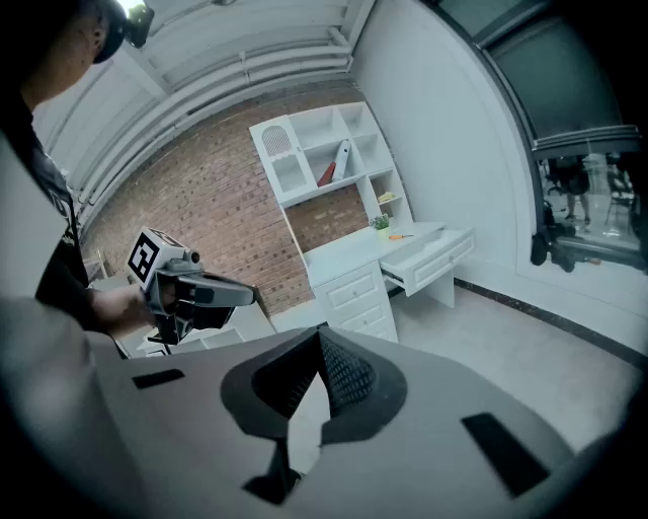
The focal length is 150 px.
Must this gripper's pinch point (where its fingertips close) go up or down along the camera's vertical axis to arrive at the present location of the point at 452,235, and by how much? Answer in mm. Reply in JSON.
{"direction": "up", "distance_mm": 168}

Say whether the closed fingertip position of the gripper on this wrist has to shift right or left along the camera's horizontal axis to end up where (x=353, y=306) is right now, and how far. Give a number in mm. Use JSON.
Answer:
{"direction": "right", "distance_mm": 194}

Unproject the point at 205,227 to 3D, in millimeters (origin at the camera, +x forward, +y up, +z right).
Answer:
(1236, 245, -1096)

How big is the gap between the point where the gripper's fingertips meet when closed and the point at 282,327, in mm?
1596

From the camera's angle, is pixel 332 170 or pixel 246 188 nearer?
pixel 332 170

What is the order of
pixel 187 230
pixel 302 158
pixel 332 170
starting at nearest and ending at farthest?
pixel 302 158 < pixel 332 170 < pixel 187 230

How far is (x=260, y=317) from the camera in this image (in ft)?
4.117

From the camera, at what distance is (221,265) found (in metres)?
1.310

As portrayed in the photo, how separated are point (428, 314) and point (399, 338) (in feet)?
1.137

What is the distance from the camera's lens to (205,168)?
3.765 ft

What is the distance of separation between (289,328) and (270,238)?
939 mm

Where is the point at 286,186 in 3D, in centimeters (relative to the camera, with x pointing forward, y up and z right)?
(103.4, 48.4, -25.2)

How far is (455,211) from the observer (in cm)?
100.3

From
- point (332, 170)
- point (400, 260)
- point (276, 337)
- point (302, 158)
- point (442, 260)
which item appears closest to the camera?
point (276, 337)

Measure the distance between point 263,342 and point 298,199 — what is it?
1.147 metres

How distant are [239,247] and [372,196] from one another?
4.061 ft

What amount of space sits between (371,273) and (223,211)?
1343mm

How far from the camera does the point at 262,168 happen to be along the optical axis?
4.073 ft

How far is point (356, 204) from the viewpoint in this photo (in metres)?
1.414

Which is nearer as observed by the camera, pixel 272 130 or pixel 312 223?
pixel 272 130

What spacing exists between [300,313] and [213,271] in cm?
96.1

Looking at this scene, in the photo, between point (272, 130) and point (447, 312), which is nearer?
point (272, 130)

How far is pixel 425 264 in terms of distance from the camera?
0.631m

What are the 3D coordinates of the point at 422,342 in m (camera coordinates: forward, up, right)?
(0.927, -0.661, 0.757)

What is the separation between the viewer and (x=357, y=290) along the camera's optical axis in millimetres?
828

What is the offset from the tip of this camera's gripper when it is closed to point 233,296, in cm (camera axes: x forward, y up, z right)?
(7.4, -0.3, -10.8)

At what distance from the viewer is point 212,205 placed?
121.7 cm
